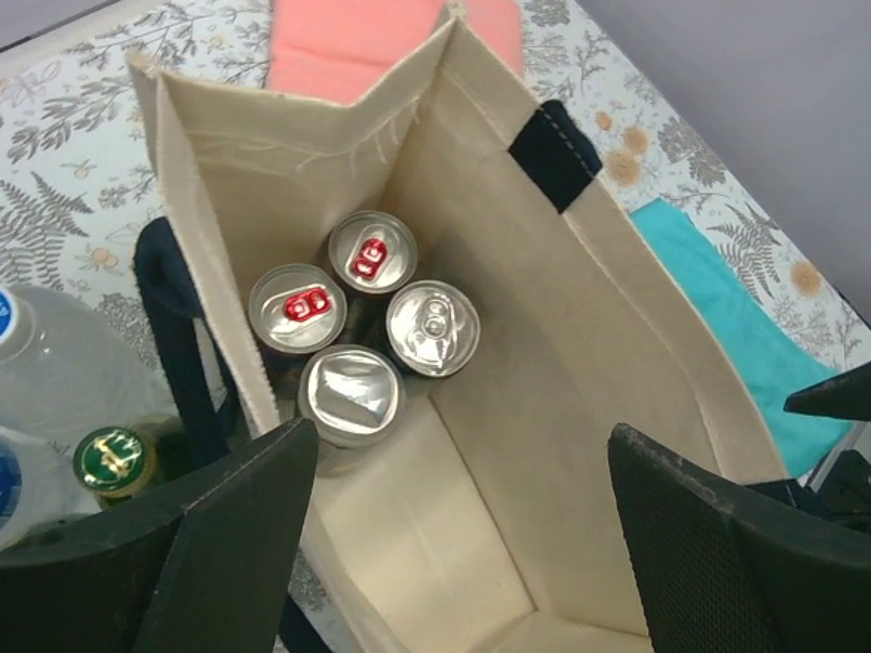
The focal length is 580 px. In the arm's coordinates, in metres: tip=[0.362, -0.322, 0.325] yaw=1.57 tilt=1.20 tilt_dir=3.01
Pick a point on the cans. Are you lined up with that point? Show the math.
Cans: at (353, 389)
Going straight down, the gripper lands at: (330, 504)
Error right in the image ≈ -0.008 m (measured parallel to the ground, though from here the point appears right of the landing spot)
Error up in the image ≈ 0.047 m
Image right, in the arm's axes = (cos(yaw), sin(yaw)) = (cos(1.57), sin(1.57)) = (0.001, 1.000)
Image up, in the arm's axes = (-sin(yaw), cos(yaw)) = (-1.000, 0.001)
Move = error right × image right + error up × image up = -0.008 × (0.001, 1.000) + 0.047 × (-1.000, 0.001) = (-0.047, -0.008) m
Target = tip + move = (0.362, -0.322) + (-0.047, -0.008) = (0.315, -0.330) m
Length of the move = √((-0.047)² + (-0.008)²) = 0.048 m
Lined up (within 0.02 m)? 0.048 ≥ 0.02, so no
